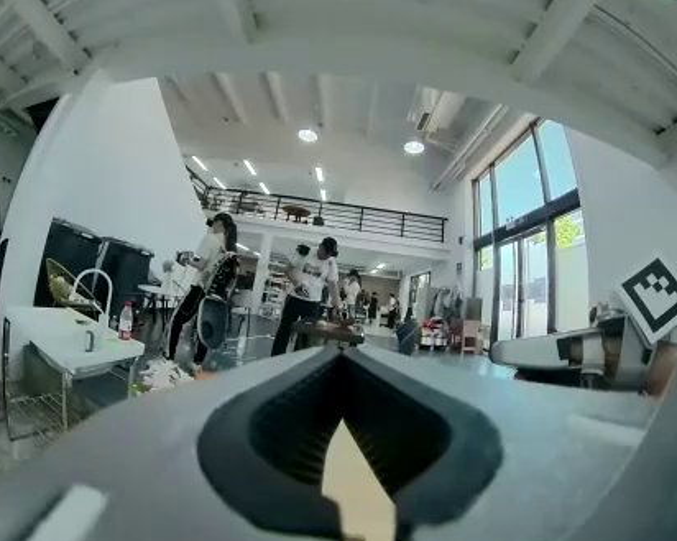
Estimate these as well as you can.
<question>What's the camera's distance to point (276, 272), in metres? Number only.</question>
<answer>6.95</answer>
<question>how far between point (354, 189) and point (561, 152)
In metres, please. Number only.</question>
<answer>5.23</answer>
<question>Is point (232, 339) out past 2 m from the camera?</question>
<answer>yes</answer>
